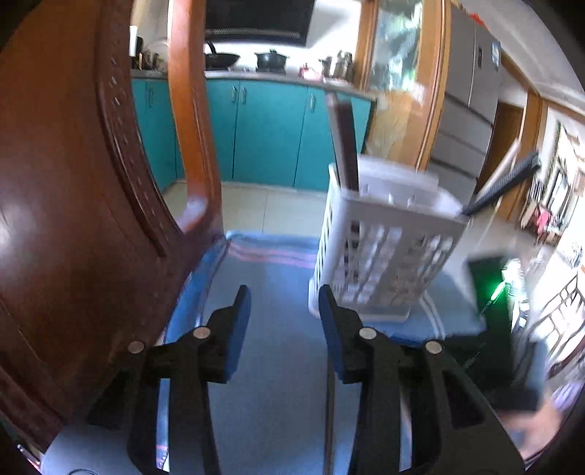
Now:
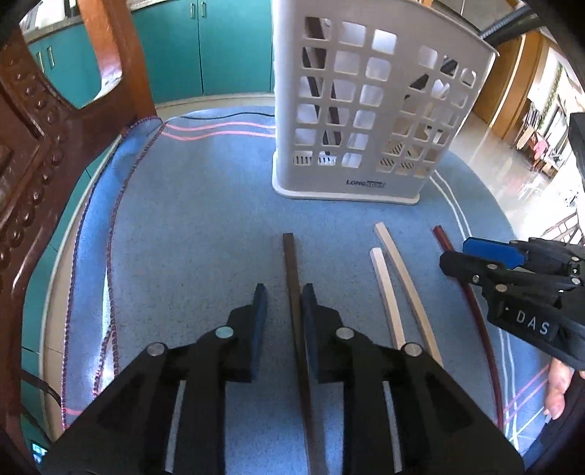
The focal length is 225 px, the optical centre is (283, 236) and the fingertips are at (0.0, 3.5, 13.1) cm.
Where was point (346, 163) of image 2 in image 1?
[359, 300]
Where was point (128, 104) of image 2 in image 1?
[210, 227]
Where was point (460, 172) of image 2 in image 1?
[446, 289]
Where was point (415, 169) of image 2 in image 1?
[407, 299]
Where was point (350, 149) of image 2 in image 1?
[362, 293]
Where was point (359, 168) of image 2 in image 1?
[367, 303]
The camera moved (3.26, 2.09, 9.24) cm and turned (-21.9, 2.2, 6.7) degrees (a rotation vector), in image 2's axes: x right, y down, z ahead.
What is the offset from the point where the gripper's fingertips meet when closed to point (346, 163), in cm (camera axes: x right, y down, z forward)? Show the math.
Match in image 1: (359, 300)
Lens distortion: too large to triangulate
Depth by eye ≈ 14.9 cm
Right of the camera ≈ 4.4 cm
Down from the camera ≈ -5.1 cm
From the fingertips = (right, down, depth) − fingertips = (4.4, -5.1, 14.9) − (0.0, 3.5, 13.1) = (4.4, -8.6, 1.8) cm
Would closing now pinch that exact spot? no
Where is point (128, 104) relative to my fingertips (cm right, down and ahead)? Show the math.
Match in image 1: (210, 227)
Lens distortion: too large to triangulate
Depth by eye ≈ 13.3 cm
Right of the camera ≈ -13.1 cm
Down from the camera ≈ -11.2 cm
From the fingertips = (right, down, depth) − fingertips = (-13.1, -11.2, 13.3) − (0.0, 3.5, 13.1) = (-13.1, -14.7, 0.2) cm
Would closing now pinch that exact spot? no
